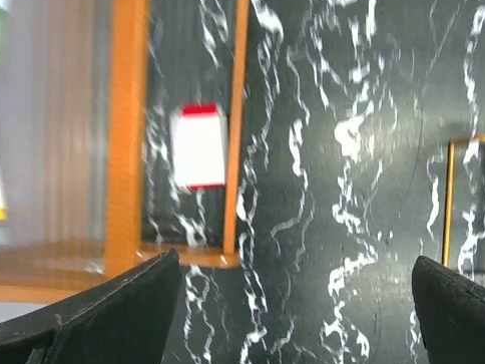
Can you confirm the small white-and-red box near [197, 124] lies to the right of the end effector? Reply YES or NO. NO.
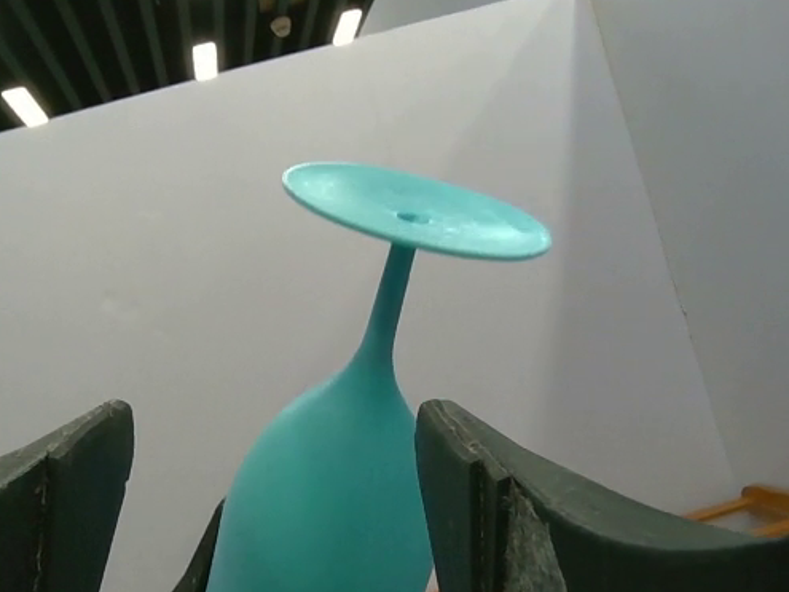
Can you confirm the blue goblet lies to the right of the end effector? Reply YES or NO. YES.
